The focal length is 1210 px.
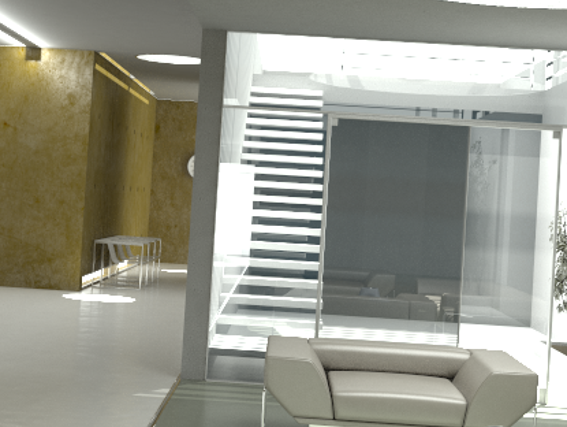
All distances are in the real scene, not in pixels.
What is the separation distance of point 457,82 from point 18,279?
8.93 meters

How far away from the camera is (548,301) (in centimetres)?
930

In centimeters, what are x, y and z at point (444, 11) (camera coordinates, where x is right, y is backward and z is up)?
(105, -785, 131)

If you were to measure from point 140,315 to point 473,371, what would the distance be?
7.44m

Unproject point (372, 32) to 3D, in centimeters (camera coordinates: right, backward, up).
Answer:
(66, -898, 135)

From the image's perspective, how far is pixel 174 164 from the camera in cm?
2443

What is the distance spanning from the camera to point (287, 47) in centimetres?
933

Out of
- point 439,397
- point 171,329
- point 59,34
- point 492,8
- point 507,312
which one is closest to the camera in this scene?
point 439,397

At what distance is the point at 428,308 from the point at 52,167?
8.46 m

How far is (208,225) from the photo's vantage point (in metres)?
9.35

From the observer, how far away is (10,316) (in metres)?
12.9

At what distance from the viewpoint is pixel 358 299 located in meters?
9.31

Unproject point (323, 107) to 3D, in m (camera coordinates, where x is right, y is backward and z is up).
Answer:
(0.30, -9.33, 0.82)

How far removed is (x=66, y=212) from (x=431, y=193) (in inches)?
326

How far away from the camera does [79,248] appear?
16495 millimetres

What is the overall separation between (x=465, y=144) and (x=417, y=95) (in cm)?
52

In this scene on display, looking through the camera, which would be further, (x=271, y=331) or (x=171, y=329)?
(x=171, y=329)

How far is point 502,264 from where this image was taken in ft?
30.5

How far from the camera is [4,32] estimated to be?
15.0m

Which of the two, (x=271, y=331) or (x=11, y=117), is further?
(x=11, y=117)

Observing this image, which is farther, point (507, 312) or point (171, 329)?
point (171, 329)

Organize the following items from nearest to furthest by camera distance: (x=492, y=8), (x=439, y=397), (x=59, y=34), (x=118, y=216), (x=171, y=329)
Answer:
(x=439, y=397) → (x=492, y=8) → (x=171, y=329) → (x=59, y=34) → (x=118, y=216)

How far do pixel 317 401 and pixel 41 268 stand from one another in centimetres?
1050
